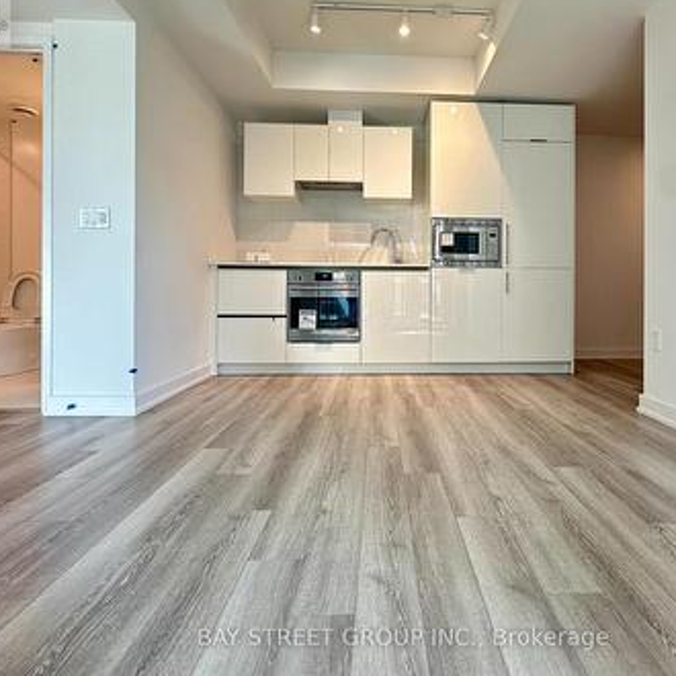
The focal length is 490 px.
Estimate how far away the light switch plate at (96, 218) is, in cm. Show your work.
Endpoints: (78, 218), (111, 218)
Physical size ≈ 18.0 cm
Apparent size = 111 − 78 = 33 px
Depth = focal length × physical size / apparent size = 490 × 18.0 / 33 = 267.3 cm
